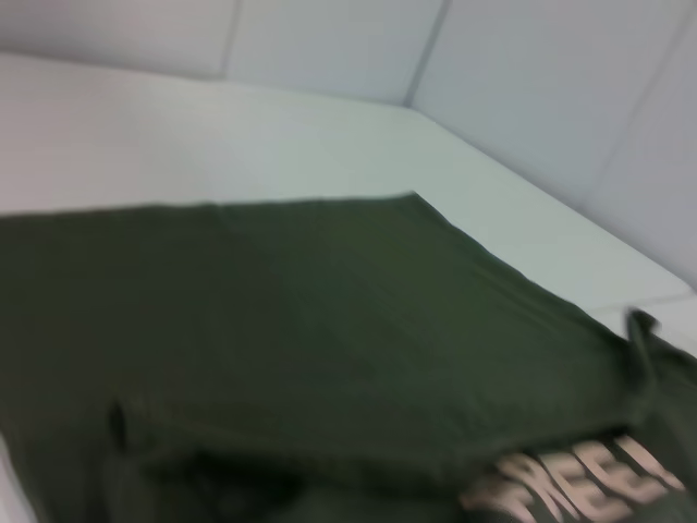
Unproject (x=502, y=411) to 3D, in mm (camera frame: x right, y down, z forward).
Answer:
(109, 99, 449)

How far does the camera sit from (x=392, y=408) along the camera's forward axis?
1.355ft

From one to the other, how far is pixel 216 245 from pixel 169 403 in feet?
0.615

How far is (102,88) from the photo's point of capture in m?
0.745

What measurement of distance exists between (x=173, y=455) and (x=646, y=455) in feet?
1.033

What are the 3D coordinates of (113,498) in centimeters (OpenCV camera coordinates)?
(-10.0, 10.2, 29.4)

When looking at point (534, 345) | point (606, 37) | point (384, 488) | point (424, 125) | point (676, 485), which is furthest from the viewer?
point (424, 125)

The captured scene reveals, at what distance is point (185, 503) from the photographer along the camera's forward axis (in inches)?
11.93

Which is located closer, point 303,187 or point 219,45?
point 303,187

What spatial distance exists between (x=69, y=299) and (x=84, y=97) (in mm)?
375

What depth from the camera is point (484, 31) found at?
103.6 cm

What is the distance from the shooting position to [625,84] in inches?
34.78

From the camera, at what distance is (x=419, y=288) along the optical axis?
1.870 feet

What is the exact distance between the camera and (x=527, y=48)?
0.984 m

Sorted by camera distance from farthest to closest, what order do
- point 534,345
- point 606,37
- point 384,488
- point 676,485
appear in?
1. point 606,37
2. point 534,345
3. point 676,485
4. point 384,488

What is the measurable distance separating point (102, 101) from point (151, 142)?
97 millimetres

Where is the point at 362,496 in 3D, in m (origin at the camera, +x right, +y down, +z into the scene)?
(0.011, 0.119, 0.342)

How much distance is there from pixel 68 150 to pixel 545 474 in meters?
0.461

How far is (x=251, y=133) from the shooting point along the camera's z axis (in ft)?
2.554

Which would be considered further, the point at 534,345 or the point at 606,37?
the point at 606,37

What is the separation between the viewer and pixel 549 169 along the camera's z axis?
0.979 metres

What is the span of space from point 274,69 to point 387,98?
235mm

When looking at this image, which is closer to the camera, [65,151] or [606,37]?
[65,151]
